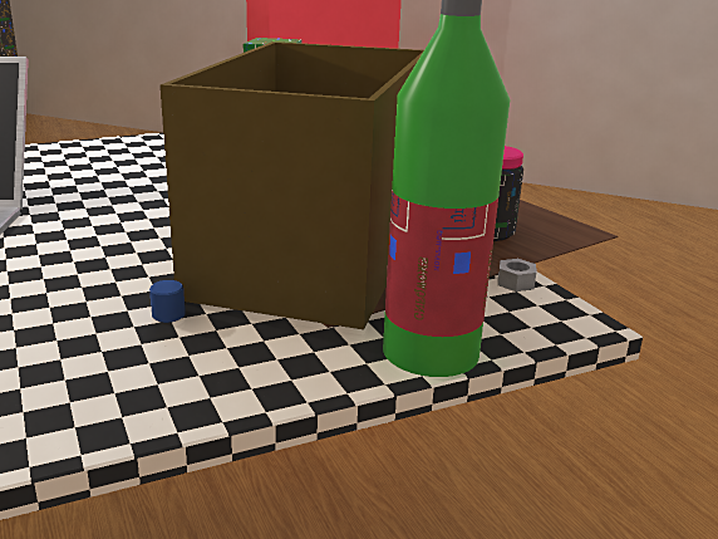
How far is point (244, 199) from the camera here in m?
0.698

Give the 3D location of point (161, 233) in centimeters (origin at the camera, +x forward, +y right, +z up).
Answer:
(93.3, -25.0, 4.6)

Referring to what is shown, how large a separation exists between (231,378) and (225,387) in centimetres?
1.4

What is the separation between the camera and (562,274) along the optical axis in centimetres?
266.7

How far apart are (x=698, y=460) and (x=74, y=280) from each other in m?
1.506

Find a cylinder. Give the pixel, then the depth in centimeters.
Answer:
(167, 300), 71.3 centimeters

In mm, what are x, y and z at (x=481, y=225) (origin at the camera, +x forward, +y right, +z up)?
(607, 98, 35)

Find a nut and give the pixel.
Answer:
(516,274)

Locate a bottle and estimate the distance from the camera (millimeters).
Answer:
(444, 196), 588 millimeters

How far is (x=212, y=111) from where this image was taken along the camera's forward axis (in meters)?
0.670

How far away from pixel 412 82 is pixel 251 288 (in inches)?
10.57

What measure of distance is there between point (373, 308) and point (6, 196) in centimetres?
54.3

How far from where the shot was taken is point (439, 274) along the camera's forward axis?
615 millimetres

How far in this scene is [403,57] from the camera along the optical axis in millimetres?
902

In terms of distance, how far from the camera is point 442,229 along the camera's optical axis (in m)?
0.599

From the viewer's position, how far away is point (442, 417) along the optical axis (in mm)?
1862

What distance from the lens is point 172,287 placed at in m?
0.723
